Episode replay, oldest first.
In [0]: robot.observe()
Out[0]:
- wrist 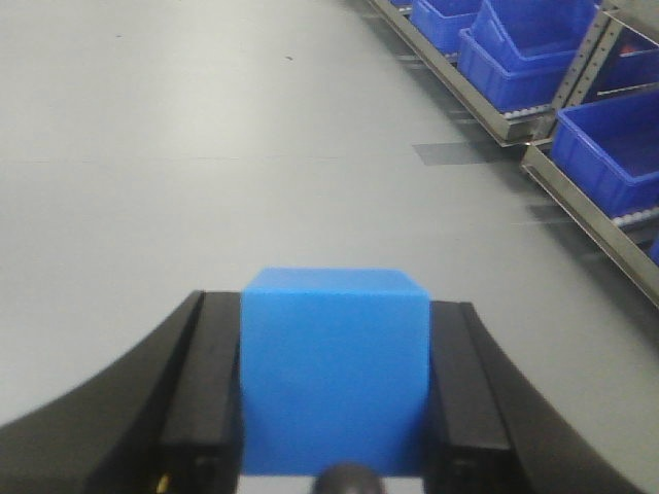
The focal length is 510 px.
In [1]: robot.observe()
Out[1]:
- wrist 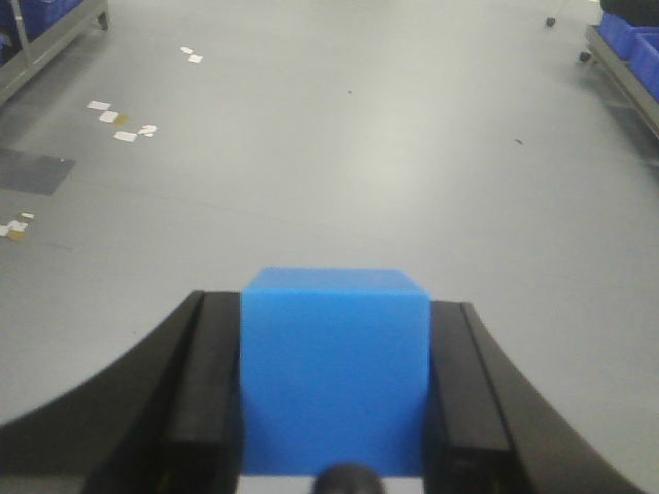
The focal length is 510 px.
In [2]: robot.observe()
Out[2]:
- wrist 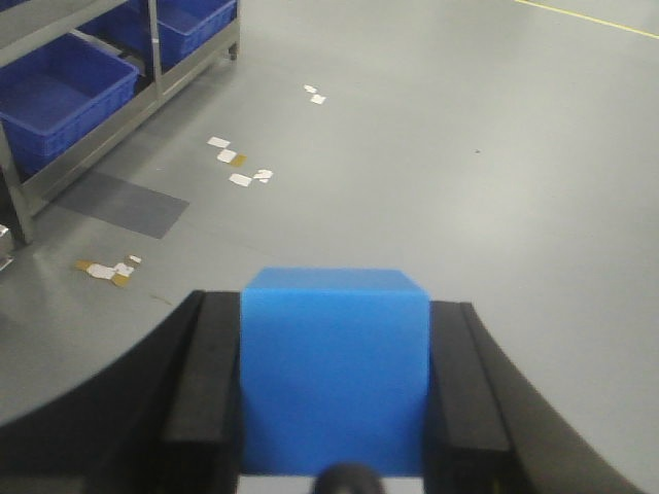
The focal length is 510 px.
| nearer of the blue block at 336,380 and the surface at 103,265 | blue block at 336,380 |
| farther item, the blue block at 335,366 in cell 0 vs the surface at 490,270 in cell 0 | surface at 490,270 in cell 0 |
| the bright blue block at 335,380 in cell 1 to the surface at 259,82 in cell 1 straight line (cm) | 209 |
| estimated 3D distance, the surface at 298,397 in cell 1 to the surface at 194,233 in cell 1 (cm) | 137 |
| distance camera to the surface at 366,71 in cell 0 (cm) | 229 |
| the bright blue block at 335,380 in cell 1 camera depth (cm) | 11 |
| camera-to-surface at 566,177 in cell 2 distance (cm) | 185 |
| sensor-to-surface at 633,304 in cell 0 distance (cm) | 151 |
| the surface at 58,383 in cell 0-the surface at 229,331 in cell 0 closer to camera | surface at 229,331 in cell 0 |
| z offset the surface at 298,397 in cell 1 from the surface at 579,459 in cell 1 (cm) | 3 |
